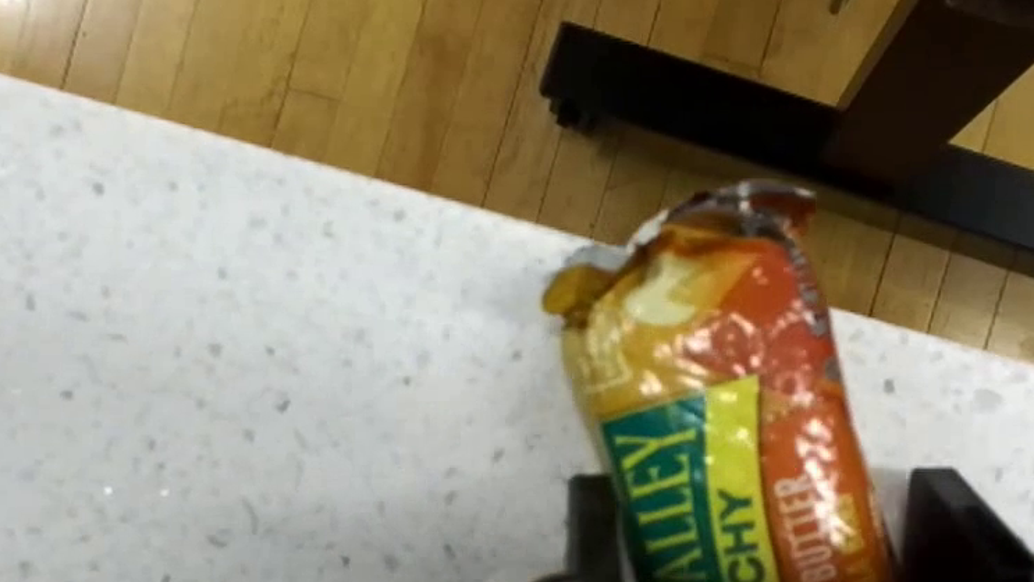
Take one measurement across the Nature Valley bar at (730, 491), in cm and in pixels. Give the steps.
True size ≈ 3.7 cm
Endpoints: (619, 518), (863, 460)
Size in pixels = √((863 - 619)² + (518 - 460)²) = 251 px
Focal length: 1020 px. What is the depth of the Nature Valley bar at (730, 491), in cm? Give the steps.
Distance from the camera = focal length × true size / size in pixels = 1020 × 3.7 / 251 = 15.0 cm
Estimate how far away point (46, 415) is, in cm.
18.6
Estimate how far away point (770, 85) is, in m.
0.972
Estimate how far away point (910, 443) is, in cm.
17.8
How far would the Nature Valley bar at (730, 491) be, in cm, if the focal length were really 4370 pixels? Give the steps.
Distance from the camera = focal length × true size / size in pixels = 4370 × 3.7 / 251 = 64.4 cm
